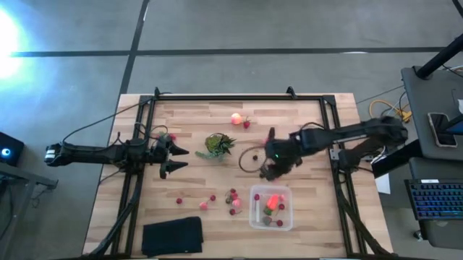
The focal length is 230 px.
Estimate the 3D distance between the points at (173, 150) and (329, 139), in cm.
58.8
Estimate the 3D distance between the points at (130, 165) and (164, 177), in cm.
17.4
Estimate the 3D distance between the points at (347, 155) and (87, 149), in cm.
97.5
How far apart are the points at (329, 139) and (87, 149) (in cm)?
83.0
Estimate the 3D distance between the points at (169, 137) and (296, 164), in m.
0.514
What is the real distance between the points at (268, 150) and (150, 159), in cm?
44.8
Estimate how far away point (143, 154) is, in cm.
83.1
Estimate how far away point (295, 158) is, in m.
0.755
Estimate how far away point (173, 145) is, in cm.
92.2
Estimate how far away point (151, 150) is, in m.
0.880
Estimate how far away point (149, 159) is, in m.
0.872
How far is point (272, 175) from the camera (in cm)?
76.7
